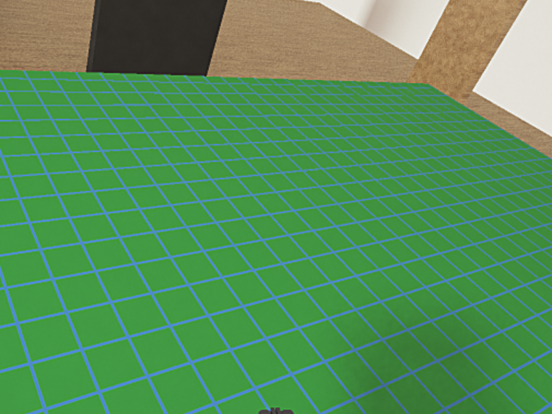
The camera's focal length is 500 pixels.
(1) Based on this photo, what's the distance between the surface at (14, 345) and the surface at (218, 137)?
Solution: About 30.0 cm
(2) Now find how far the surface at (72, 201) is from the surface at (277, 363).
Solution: About 18.0 cm
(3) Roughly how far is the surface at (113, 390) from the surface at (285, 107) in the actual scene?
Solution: About 43.7 cm
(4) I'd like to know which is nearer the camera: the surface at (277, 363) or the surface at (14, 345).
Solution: The surface at (14, 345)
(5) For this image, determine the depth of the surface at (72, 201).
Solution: About 34.3 cm
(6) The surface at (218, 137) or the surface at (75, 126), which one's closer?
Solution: The surface at (75, 126)
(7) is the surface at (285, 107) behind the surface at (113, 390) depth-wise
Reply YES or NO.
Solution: YES
